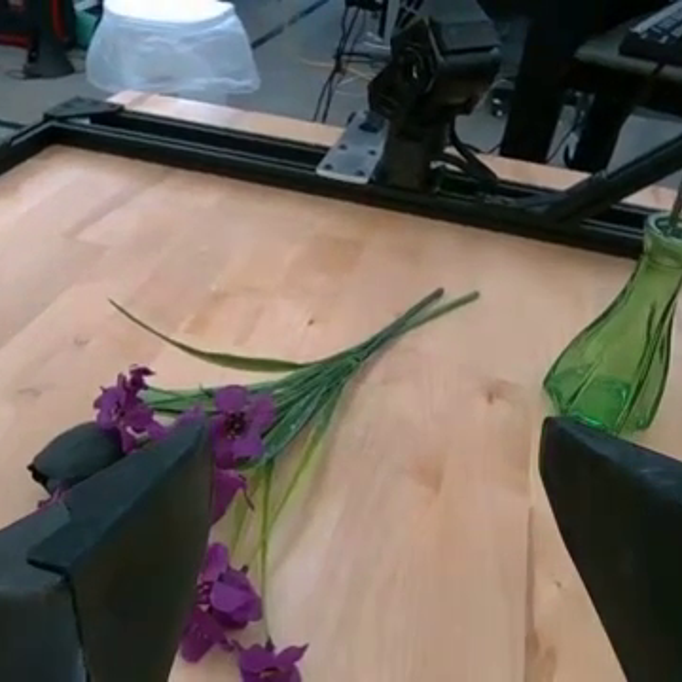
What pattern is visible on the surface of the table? The surface shows a pale wood grain with joined strips and a few small knots.
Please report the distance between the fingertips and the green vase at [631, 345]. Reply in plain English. The gap from the gripper tips to the green vase at [631, 345] is around 26.9 centimetres.
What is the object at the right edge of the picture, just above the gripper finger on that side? A green glass vase
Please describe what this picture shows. The picture shows two dark gripper fingers over a light wooden table on which artificial-looking purple flowers lie beside a green glass vase, with a black metal frame and other equipment behind.
